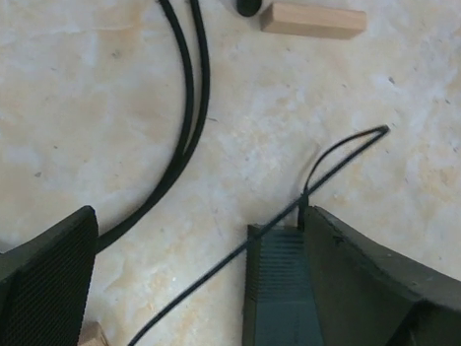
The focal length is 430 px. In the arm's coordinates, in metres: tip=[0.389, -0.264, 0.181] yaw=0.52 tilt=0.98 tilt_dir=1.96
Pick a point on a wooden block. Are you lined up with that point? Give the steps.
Wooden block: at (288, 19)
Going straight down, the gripper lands at: (157, 210)
Error right in the picture ≈ 0.089 m
Error up in the picture ≈ 0.138 m
Picture right, in the arm's axes = (cos(yaw), sin(yaw)) = (cos(0.52), sin(0.52)) = (0.868, 0.497)
Picture up, in the arm's axes = (-sin(yaw), cos(yaw)) = (-0.497, 0.868)
Move = error right * picture right + error up * picture up = 0.089 * (0.868, 0.497) + 0.138 * (-0.497, 0.868) = (0.009, 0.164) m
Goal = tip + move = (0.389, -0.264) + (0.009, 0.164) = (0.398, -0.100) m
Distance to move = sqrt(0.009^2 + 0.164^2) = 0.164 m
Lined up (within 0.02 m)? 0.164 >= 0.02, so no
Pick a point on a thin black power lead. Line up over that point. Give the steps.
Thin black power lead: at (380, 130)
Going straight down, the gripper lands at: (157, 210)
Error right in the picture ≈ 0.181 m
Error up in the picture ≈ 0.065 m
Picture right, in the arm's axes = (cos(yaw), sin(yaw)) = (cos(0.52), sin(0.52)) = (0.868, 0.497)
Picture up, in the arm's axes = (-sin(yaw), cos(yaw)) = (-0.497, 0.868)
Move = error right * picture right + error up * picture up = 0.181 * (0.868, 0.497) + 0.065 * (-0.497, 0.868) = (0.125, 0.146) m
Goal = tip + move = (0.389, -0.264) + (0.125, 0.146) = (0.514, -0.118) m
Distance to move = sqrt(0.125^2 + 0.146^2) = 0.192 m
Lined up before moving (within 0.02 m)? 0.192 >= 0.02, so no
